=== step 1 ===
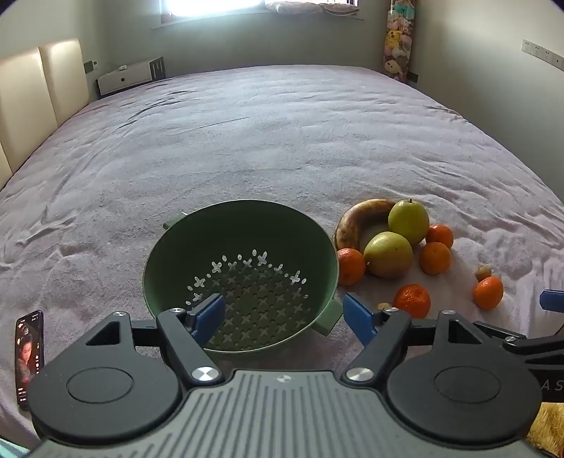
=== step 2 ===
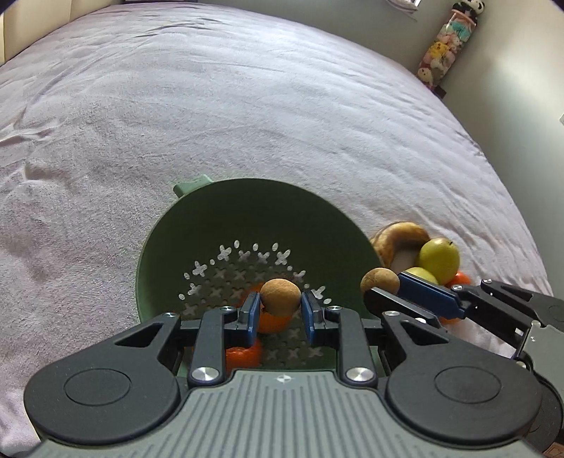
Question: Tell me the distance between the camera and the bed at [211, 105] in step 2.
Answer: 40.0cm

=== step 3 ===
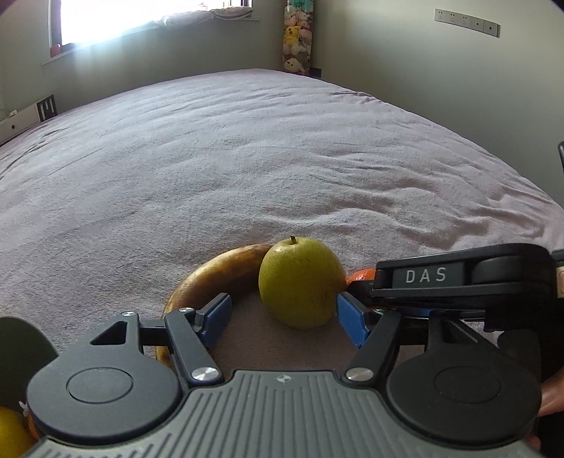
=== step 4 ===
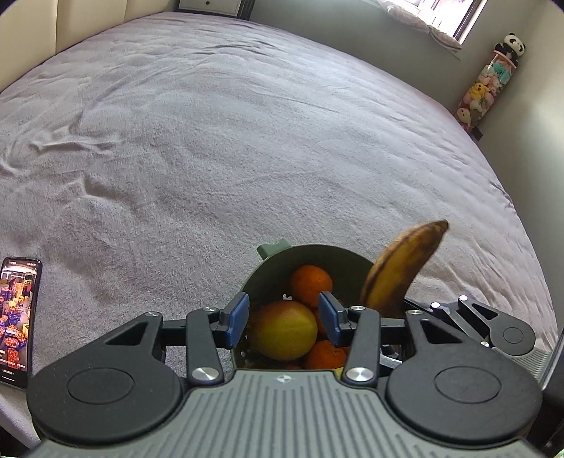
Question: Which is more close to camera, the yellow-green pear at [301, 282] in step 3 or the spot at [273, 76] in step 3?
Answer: The yellow-green pear at [301, 282] in step 3

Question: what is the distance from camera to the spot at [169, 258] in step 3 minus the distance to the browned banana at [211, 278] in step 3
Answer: 5.5cm

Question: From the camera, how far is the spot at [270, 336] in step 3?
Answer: 18.7cm

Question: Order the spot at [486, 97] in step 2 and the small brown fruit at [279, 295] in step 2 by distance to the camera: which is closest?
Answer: The small brown fruit at [279, 295] in step 2

